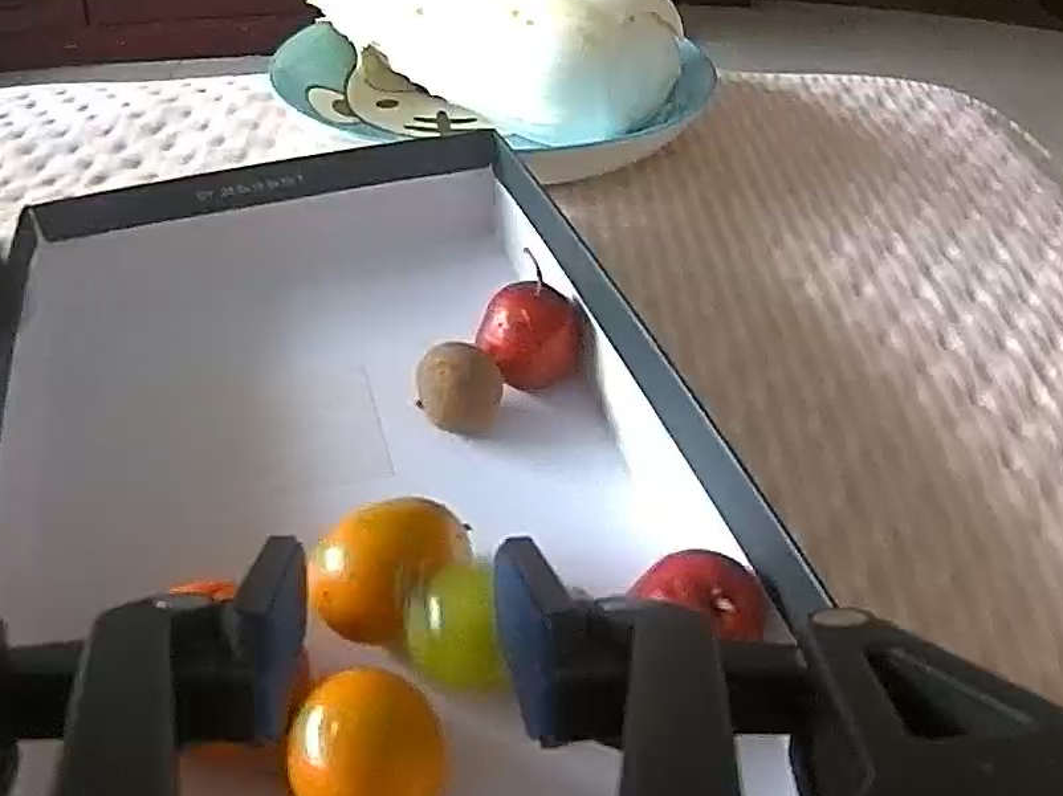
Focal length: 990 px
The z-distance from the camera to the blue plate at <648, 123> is 40.5 cm.
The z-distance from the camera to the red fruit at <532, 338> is 28.5 cm.
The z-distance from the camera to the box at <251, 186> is 34.3 cm.
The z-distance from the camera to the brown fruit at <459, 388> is 27.7 cm.
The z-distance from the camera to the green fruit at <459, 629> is 19.8 cm.
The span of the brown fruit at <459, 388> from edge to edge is 2.6 cm.
